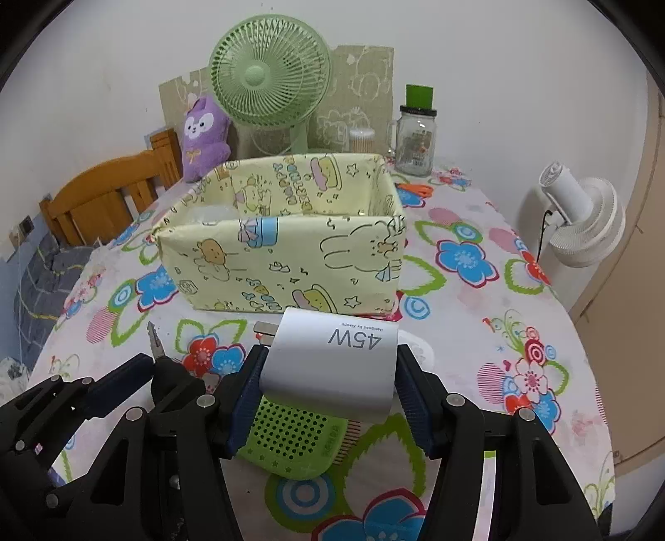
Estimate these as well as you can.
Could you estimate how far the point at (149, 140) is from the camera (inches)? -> 20.5 in.
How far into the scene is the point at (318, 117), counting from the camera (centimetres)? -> 51.4 cm.
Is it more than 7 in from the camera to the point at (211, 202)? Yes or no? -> Yes.
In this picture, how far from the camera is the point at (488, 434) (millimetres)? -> 59 mm.
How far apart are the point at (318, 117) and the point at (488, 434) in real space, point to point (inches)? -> 25.2 in.
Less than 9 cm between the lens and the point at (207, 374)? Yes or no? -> No.
